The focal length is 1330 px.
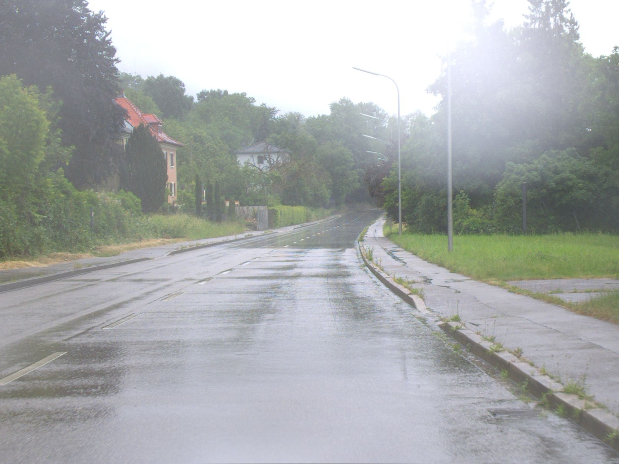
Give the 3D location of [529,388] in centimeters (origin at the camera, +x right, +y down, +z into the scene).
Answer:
(193, 136, 1166)

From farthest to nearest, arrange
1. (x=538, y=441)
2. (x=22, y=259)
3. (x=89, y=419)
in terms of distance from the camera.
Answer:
1. (x=22, y=259)
2. (x=89, y=419)
3. (x=538, y=441)

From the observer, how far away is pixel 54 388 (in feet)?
37.7

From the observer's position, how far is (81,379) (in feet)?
40.4

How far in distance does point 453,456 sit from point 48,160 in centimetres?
3344

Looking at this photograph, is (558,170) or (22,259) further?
(558,170)

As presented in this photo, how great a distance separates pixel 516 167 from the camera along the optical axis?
76.6 metres

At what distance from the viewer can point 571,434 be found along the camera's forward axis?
9.47 metres

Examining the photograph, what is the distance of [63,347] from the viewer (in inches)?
618

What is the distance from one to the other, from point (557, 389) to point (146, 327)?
8.10 meters

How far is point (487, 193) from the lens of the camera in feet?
241

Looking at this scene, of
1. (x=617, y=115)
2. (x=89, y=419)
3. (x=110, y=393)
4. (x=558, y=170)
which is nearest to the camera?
(x=89, y=419)

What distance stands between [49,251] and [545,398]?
1352 inches

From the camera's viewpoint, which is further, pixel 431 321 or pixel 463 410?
pixel 431 321

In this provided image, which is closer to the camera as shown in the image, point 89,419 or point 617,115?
point 89,419

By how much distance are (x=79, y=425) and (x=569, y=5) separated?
6764cm

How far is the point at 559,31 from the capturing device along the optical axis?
245 ft

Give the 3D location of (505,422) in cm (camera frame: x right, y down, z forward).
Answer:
(150, 145, 1020)

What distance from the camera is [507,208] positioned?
64.9m

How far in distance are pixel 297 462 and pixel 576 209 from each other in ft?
189

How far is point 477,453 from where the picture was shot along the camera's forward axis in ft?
28.3

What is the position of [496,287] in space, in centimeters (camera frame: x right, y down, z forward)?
(354, 104, 2516)

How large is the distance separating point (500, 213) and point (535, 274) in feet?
128
